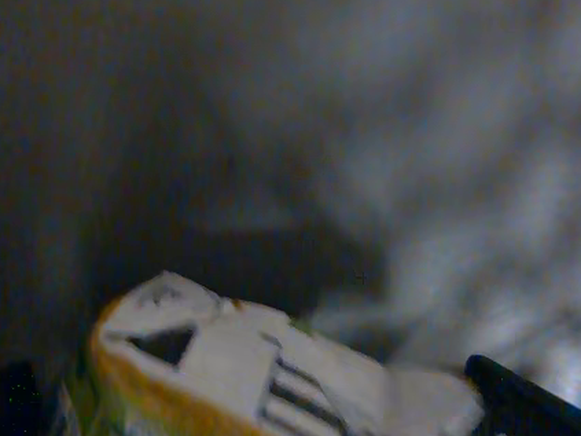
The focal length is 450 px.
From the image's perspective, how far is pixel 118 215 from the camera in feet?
0.32

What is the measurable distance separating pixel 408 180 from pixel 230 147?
0.04 meters

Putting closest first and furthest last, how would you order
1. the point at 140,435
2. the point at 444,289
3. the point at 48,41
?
the point at 140,435 < the point at 48,41 < the point at 444,289

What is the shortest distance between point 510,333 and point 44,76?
0.401 feet

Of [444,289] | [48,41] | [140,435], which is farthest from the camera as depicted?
[444,289]

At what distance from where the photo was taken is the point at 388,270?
10.7 centimetres

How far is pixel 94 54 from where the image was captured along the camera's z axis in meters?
0.09

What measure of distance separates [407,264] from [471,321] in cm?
2.2

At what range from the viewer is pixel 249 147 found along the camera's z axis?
98mm

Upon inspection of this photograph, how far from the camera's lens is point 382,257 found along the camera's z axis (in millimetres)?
107

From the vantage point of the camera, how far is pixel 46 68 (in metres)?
0.09

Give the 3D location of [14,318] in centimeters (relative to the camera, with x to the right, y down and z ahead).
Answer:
(-6.4, 2.3, 9.7)

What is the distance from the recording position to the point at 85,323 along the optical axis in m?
0.10

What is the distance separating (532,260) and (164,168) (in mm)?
88

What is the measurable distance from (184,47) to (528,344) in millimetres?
107

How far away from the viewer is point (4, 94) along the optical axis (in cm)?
8.9

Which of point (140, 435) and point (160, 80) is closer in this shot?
point (140, 435)

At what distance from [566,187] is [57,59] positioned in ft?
0.38

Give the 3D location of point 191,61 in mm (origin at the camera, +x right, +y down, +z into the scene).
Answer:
(-21, -33, 93)

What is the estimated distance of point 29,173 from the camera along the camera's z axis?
0.09 meters

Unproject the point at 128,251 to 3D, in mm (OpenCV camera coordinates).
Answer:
(-37, 7, 98)
